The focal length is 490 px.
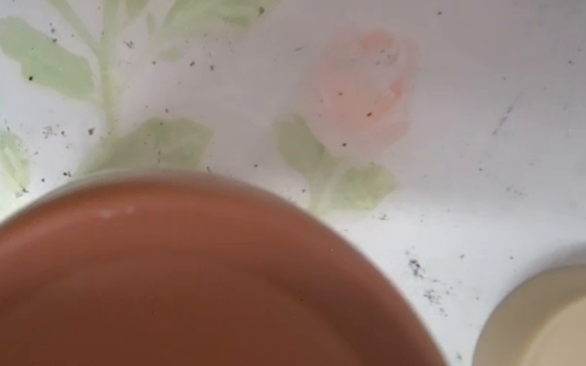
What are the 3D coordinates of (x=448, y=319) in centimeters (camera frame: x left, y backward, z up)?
(-5.8, -22.5, -5.1)

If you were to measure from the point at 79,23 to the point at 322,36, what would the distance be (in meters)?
0.095

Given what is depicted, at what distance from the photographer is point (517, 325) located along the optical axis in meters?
0.221

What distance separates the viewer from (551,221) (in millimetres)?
232

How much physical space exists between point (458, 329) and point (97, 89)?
172mm

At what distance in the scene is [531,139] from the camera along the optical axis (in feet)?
0.743

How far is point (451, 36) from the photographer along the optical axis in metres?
0.214

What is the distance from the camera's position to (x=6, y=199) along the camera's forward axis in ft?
0.568

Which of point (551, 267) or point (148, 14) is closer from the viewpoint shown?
point (148, 14)

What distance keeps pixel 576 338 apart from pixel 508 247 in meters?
0.036

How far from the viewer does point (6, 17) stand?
0.550ft

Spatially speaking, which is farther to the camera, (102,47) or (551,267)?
(551,267)

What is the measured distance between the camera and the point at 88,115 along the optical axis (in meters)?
0.179

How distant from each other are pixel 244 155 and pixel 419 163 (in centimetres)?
7.0

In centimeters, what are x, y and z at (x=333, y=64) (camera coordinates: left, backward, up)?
(-1.3, -20.3, 4.3)

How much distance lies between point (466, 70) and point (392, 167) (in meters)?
0.045

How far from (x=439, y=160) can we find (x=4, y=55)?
17.6 cm

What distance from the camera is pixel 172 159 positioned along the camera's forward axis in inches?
7.45

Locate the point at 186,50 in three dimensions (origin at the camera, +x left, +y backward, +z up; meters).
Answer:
(0.042, -0.187, 0.048)

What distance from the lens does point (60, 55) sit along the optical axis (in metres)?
0.174
